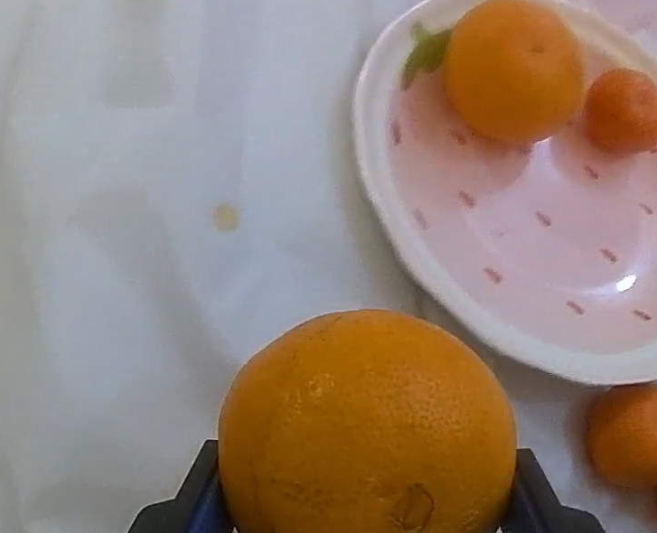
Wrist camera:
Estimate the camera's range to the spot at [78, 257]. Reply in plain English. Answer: Around 17.2 cm.
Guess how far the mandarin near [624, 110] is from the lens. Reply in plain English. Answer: About 22.5 cm from the camera.
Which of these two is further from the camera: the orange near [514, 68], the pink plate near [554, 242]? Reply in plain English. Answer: My answer is the pink plate.
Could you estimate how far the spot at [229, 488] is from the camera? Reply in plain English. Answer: Close to 9.4 cm.
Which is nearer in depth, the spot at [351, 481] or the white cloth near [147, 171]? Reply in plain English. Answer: The spot at [351, 481], it seems.
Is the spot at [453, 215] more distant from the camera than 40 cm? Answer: no
